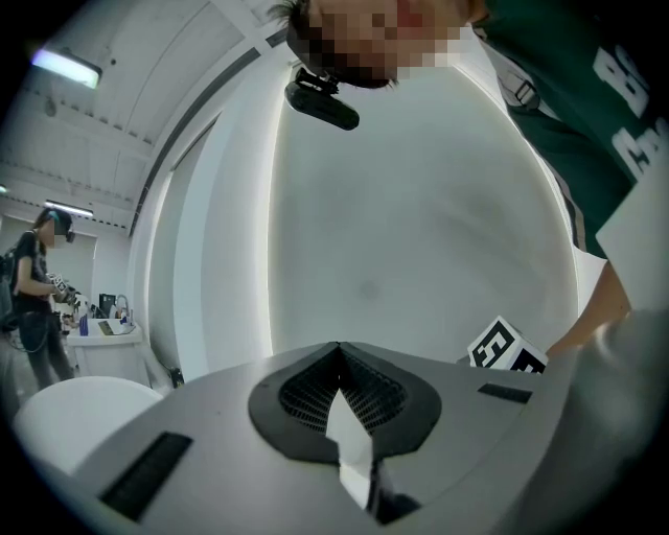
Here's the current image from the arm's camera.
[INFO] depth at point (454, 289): 23.6 cm
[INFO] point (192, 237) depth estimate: 30.0 cm
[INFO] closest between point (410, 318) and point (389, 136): Point (410, 318)
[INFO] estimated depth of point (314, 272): 35.0 cm
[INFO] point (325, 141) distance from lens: 38.6 cm
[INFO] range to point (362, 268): 30.8 cm
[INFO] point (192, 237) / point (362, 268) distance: 40.0 cm
